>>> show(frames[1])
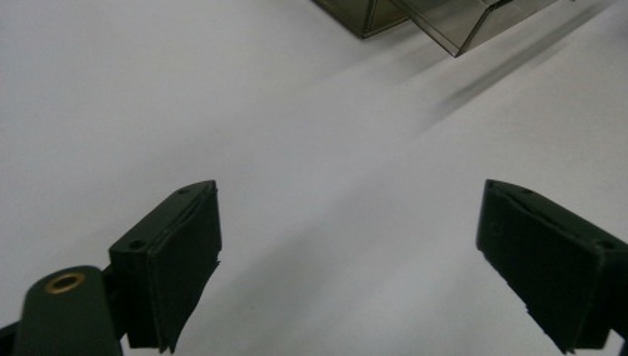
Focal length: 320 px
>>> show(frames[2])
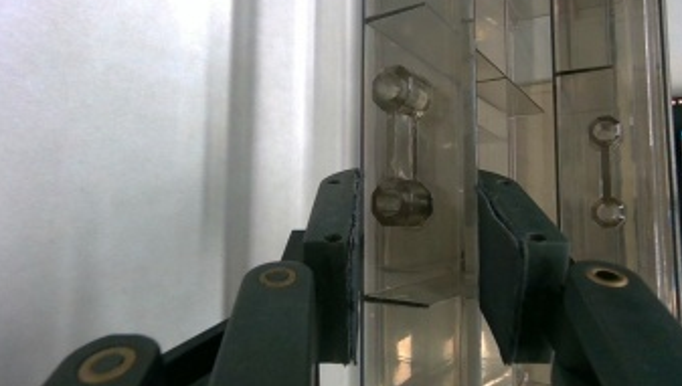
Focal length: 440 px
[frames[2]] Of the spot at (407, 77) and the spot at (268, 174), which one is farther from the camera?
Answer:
The spot at (268, 174).
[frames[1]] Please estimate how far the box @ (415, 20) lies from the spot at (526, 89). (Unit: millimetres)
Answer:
96 mm.
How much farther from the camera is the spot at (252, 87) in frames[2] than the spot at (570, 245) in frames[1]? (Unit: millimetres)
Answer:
58 mm.
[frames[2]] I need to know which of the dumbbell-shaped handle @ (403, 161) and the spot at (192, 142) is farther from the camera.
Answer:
The spot at (192, 142).
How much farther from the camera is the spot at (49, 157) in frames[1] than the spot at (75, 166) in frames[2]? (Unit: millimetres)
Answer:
75 mm.
